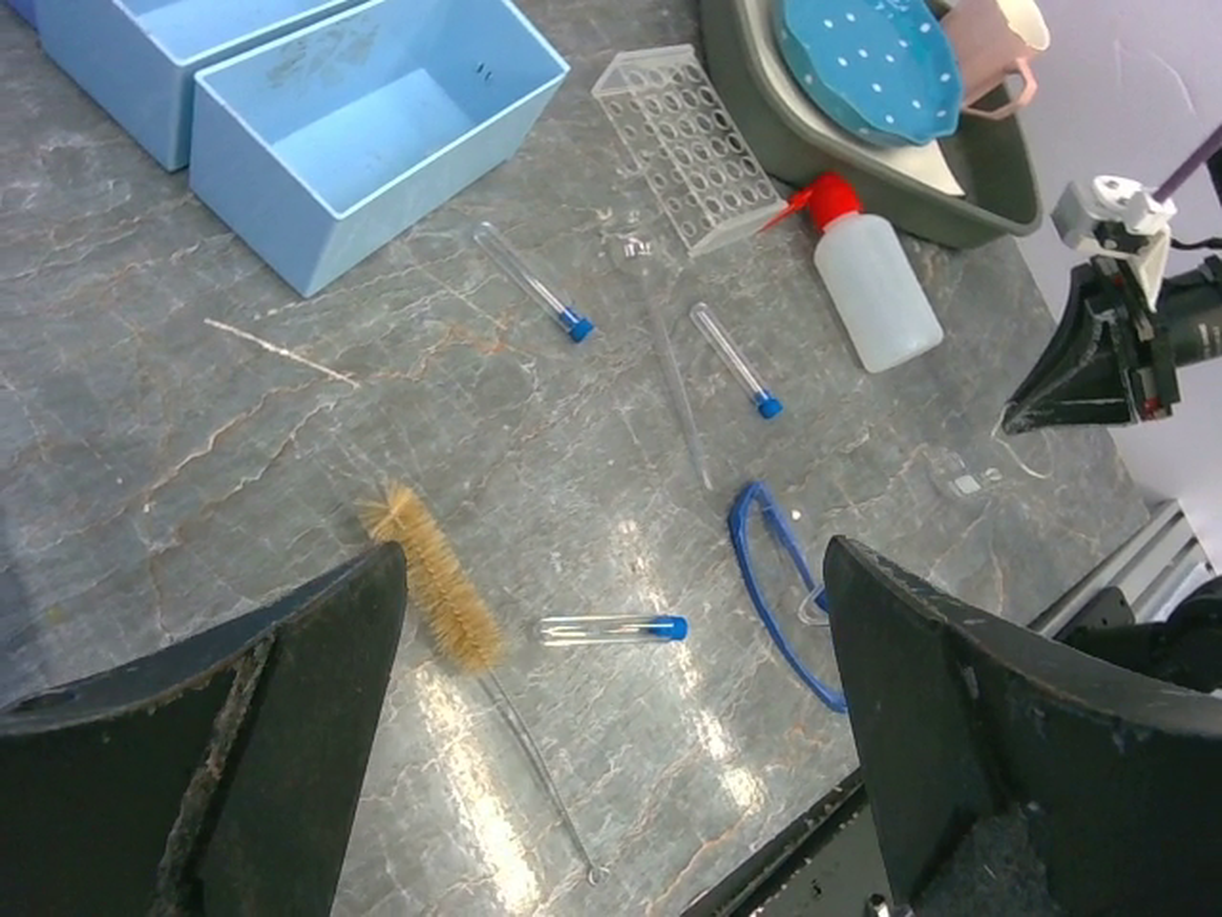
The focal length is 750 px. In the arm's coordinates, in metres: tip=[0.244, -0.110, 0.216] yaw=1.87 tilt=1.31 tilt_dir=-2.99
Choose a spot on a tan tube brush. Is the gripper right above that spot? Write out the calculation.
Tan tube brush: at (464, 629)
Where the gripper would land: (376, 670)
Error right in the picture ~ 0.032 m
Error up in the picture ~ 0.017 m
Picture right, in the arm's axes = (cos(yaw), sin(yaw)) = (cos(1.87), sin(1.87)) = (-0.295, 0.956)
Picture up, in the arm's axes = (-sin(yaw), cos(yaw)) = (-0.956, -0.295)
Move = error right * picture right + error up * picture up = 0.032 * (-0.295, 0.956) + 0.017 * (-0.956, -0.295) = (-0.026, 0.026) m
New position = tip + move = (0.244, -0.110) + (-0.026, 0.026) = (0.218, -0.084) m
Distance to move = sqrt((-0.026)**2 + 0.026**2) = 0.037 m
Lined up (within 0.02 m)? 0.037 >= 0.02, so no
